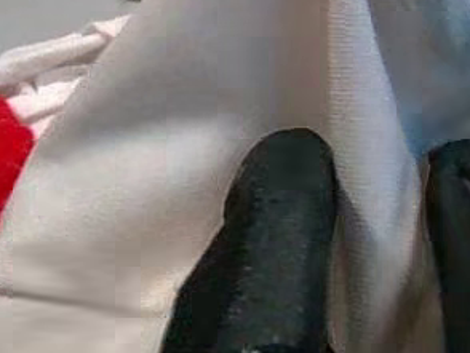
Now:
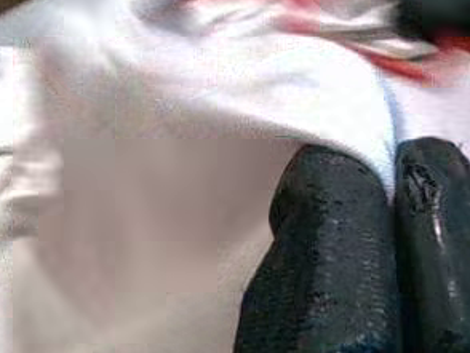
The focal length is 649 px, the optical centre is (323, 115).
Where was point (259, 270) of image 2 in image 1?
on the gripper
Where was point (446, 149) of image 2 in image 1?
on the gripper
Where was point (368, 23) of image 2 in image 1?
out of view
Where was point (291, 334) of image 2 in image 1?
on the gripper
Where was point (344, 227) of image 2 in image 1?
on the gripper
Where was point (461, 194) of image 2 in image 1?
on the gripper
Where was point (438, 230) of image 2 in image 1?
on the gripper
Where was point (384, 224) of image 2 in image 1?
on the gripper
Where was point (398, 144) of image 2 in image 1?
on the gripper
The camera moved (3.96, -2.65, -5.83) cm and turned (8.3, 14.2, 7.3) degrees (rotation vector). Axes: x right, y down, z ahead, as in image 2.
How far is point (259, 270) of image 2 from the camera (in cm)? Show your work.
In image 1: it moves with the camera, so can't triangulate
Estimated depth ≈ 6.7 cm
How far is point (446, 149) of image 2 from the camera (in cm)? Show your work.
In image 1: it moves with the camera, so can't triangulate
Estimated depth ≈ 8.4 cm
